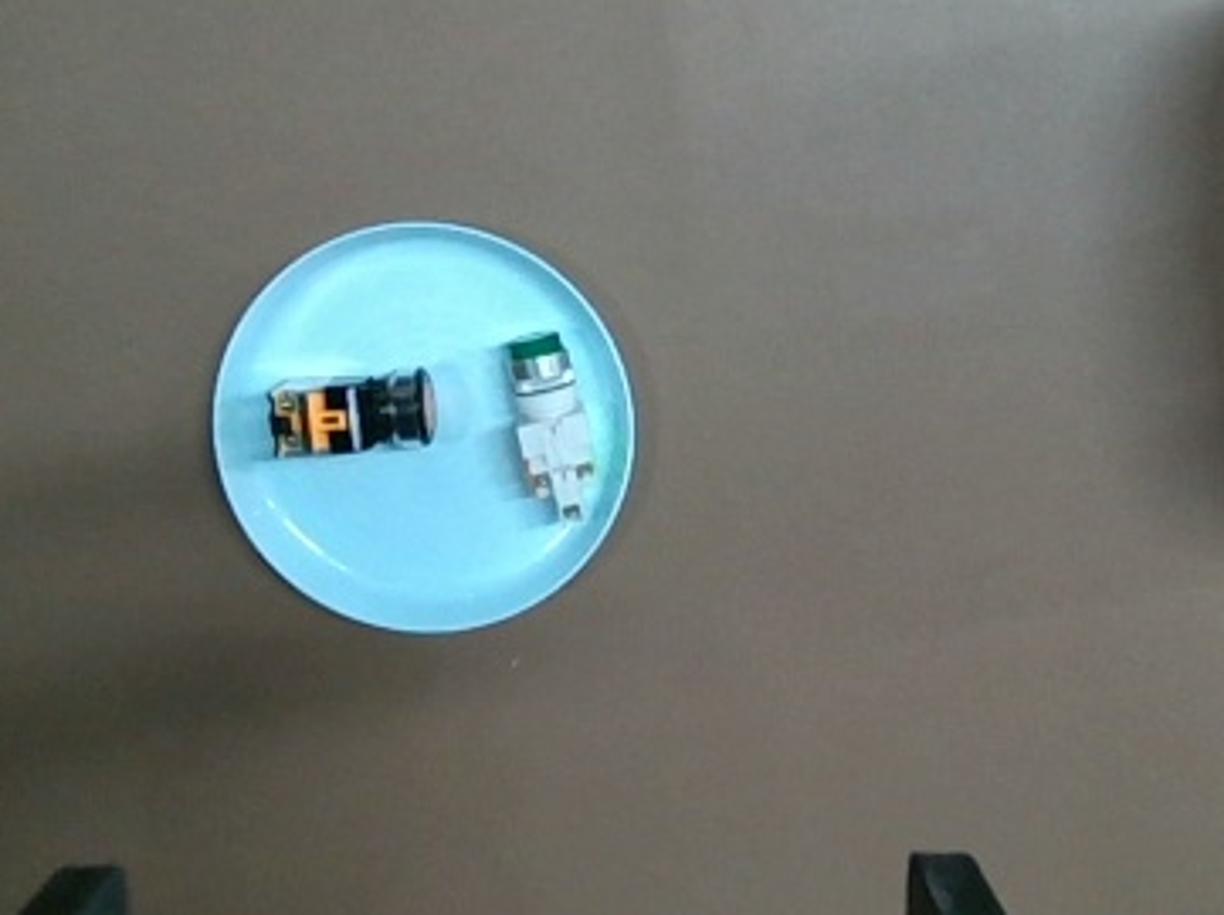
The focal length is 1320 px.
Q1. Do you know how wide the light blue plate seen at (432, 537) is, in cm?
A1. about 18.5cm

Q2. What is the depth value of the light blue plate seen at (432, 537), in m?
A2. about 0.600m

